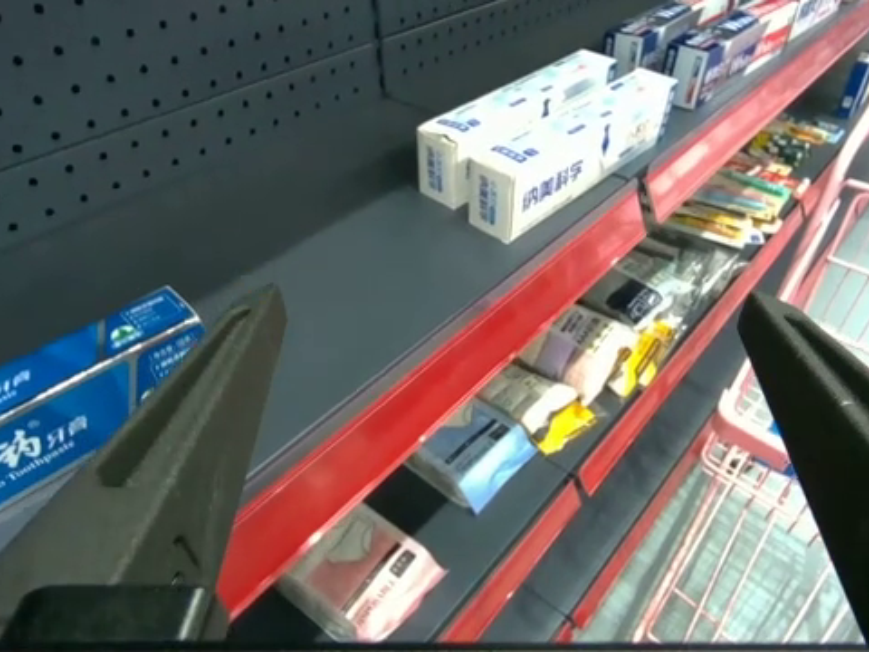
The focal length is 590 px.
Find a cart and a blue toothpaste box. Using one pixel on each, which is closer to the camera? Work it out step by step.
Cart: at (748, 558), depth ≈ 118.2 cm
Blue toothpaste box: at (478, 450), depth ≈ 72.8 cm
Comparison: 72.8 < 118.2
Closer to the camera: blue toothpaste box
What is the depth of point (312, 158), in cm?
51.2
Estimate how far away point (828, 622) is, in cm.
110.3
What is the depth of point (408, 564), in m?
0.632
